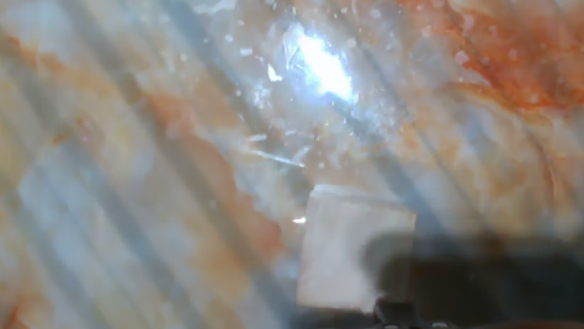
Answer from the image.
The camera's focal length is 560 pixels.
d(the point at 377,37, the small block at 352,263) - 4.7 in.
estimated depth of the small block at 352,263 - 11.6 in.
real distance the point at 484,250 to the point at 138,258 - 7.3 in.
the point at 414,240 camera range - 11.5 in.
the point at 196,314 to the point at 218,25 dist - 6.1 in.
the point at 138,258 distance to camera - 11.9 in.
